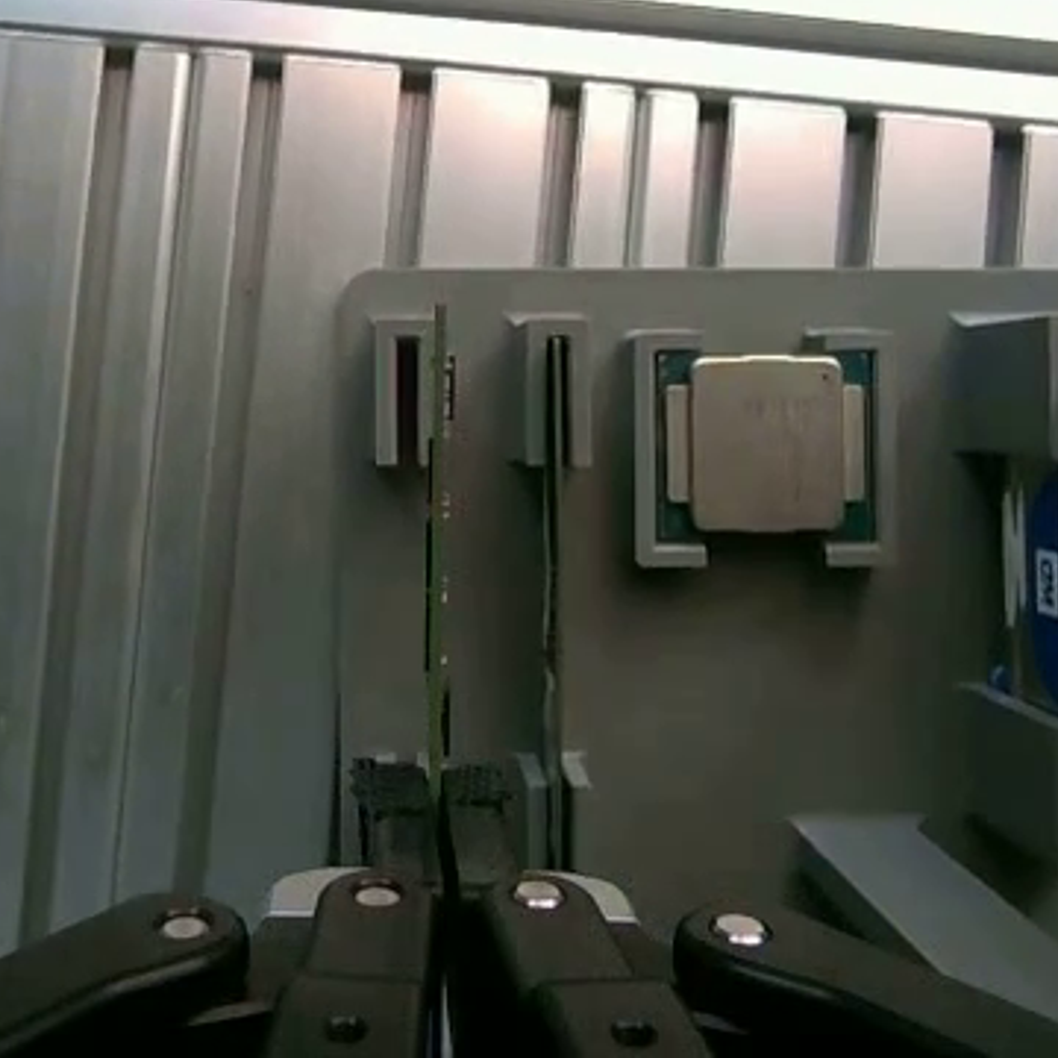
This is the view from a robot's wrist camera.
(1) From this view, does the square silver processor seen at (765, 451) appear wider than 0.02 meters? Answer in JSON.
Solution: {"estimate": true}
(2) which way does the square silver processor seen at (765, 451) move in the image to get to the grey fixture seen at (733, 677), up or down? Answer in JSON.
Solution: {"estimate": "down"}
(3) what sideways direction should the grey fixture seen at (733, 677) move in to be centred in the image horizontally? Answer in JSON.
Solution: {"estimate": "left"}
